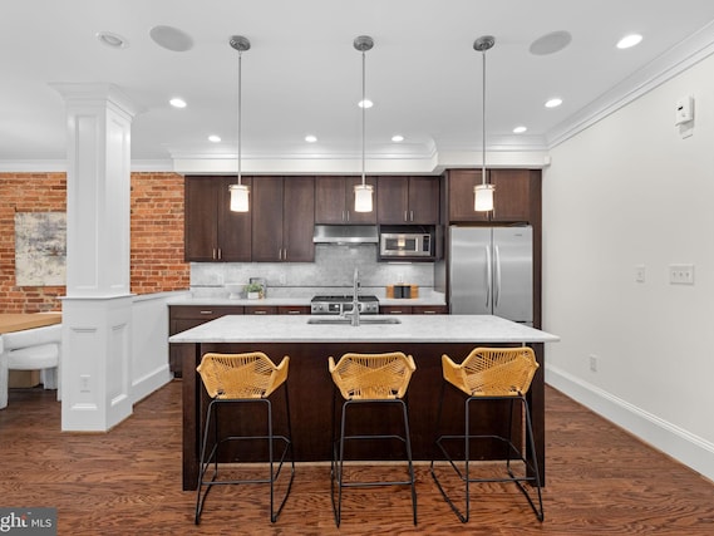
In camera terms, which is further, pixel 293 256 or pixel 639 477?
pixel 293 256

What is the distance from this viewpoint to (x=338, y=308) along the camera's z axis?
4.65 metres

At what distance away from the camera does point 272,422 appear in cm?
254

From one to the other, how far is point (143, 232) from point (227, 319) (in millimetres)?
3141

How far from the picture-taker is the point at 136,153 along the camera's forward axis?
16.5 feet

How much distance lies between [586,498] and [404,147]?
12.2ft

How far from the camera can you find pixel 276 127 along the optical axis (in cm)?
411

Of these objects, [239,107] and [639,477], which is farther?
[239,107]

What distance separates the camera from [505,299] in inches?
170

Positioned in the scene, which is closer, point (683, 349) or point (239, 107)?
point (683, 349)

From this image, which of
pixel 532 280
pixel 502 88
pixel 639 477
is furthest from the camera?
pixel 532 280

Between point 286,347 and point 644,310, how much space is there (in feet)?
8.41

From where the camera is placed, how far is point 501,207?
446 centimetres

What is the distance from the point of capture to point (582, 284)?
3.67m

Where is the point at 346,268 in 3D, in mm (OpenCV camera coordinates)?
(-124, 0, 5278)

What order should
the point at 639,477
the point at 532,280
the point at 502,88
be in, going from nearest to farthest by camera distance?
the point at 639,477, the point at 502,88, the point at 532,280

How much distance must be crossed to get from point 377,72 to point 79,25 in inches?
71.6

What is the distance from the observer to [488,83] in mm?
3078

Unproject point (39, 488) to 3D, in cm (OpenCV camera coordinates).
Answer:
(-179, 125, 237)

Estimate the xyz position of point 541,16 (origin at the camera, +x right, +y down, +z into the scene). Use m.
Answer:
(1.03, -1.40, 2.24)

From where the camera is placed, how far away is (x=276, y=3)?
7.14 ft

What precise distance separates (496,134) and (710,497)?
11.2ft

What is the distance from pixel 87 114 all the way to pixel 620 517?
4360mm
